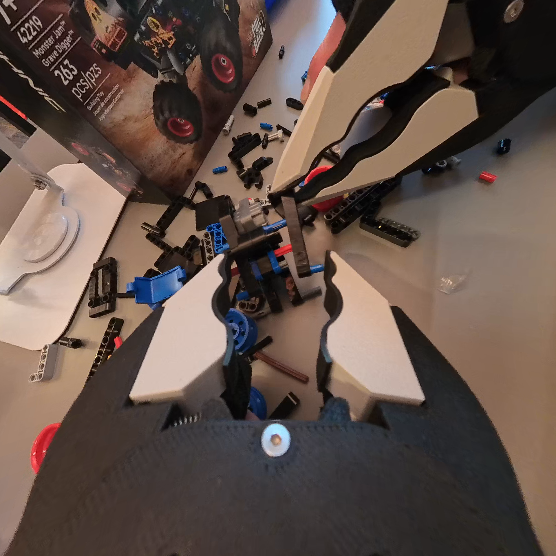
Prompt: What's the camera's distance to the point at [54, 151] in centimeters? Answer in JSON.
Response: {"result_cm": 34.6}

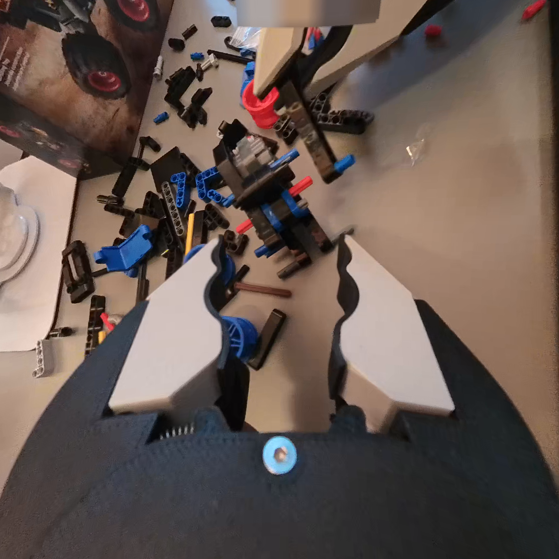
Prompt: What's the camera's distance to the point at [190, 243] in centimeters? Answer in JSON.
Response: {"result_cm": 20.9}

